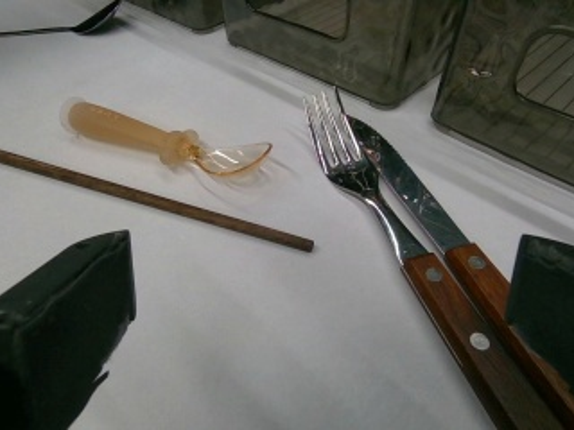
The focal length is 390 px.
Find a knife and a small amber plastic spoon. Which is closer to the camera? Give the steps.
Knife: pixel (485, 282), depth ~ 13.7 cm
Small amber plastic spoon: pixel (90, 120), depth ~ 21.4 cm
Depths: 13.7 < 21.4
Answer: knife
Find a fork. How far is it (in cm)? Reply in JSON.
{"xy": [515, 407], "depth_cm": 11.0}
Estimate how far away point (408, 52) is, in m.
0.202
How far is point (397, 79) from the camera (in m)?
0.212
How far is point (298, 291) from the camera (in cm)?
14.9
